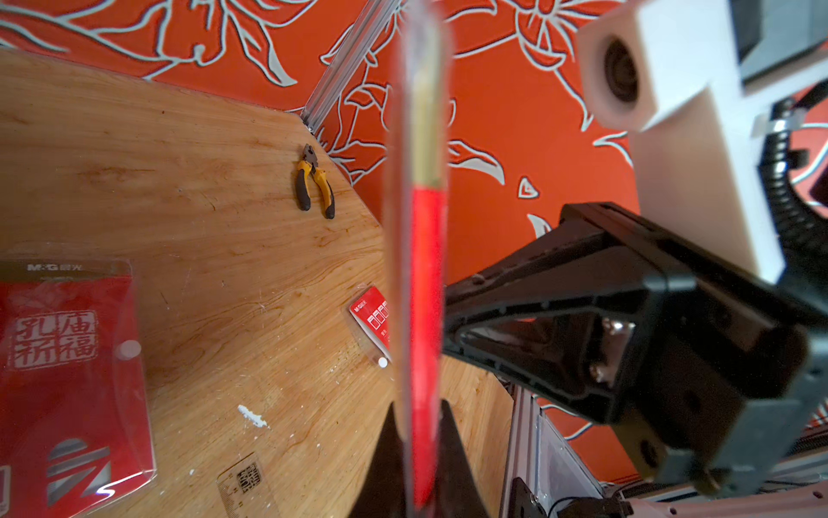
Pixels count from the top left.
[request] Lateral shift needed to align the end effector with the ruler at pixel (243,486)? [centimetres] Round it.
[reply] That's 13 cm to the left.
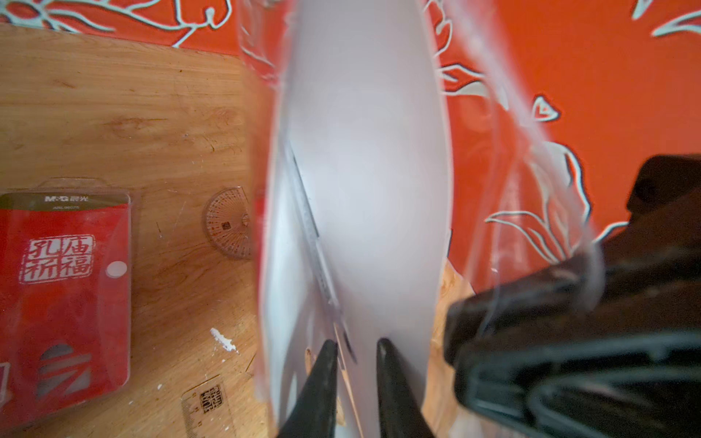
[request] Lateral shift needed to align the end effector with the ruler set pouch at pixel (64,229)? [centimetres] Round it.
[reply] That's 24 cm to the left.
